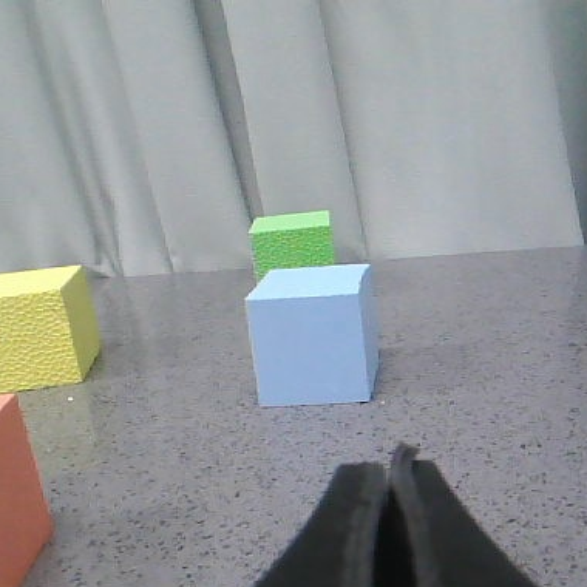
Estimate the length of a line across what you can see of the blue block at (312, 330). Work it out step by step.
Real size ≈ 7.9 cm
Endpoints: (308, 267), (317, 404)
Size in the image = √((317 - 308)² + (404 - 267)²) = 137 px
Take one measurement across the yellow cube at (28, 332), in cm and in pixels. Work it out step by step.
Real size ≈ 7.5 cm
Endpoints: (20, 272), (36, 387)
Size in the image = √((36 - 20)² + (387 - 272)²) = 116 px
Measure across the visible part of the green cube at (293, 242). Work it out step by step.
Real size ≈ 5.7 cm
Endpoints: (254, 248), (331, 238)
Size in the image = √((331 - 254)² + (248 - 238)²) = 78 px
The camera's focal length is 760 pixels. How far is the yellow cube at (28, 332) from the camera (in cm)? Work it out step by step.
Depth = focal length × real size / size in the image = 760 × 7.5 / 116 = 49.1 cm
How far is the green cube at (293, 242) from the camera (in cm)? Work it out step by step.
Depth = focal length × real size / size in the image = 760 × 5.7 / 78 = 55.5 cm
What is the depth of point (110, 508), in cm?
32.4
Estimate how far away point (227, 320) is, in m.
0.565
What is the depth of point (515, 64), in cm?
63.5
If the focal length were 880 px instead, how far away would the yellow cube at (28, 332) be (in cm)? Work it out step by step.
Depth = focal length × real size / size in the image = 880 × 7.5 / 116 = 56.9 cm
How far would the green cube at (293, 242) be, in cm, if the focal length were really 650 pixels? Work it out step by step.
Depth = focal length × real size / size in the image = 650 × 5.7 / 78 = 47.5 cm
